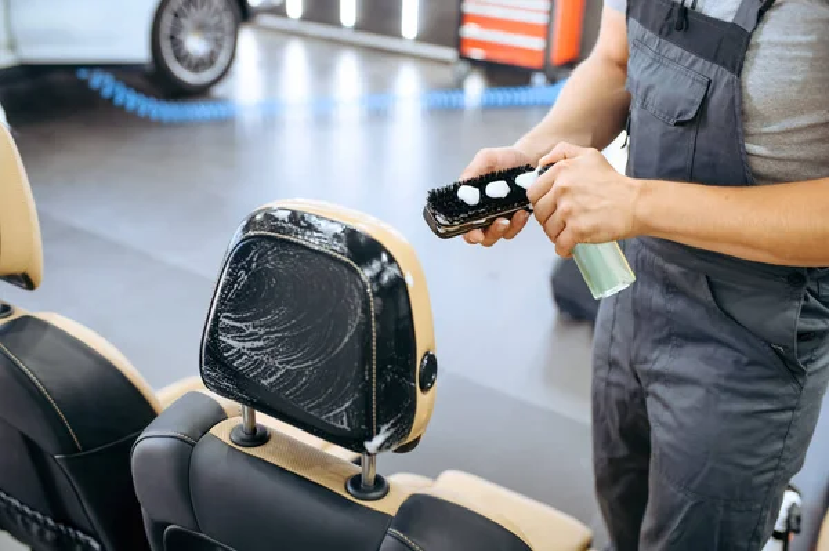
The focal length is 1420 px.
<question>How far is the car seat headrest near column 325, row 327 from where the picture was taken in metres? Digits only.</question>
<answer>1.50</answer>
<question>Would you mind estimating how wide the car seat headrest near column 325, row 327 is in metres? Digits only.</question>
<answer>0.25</answer>
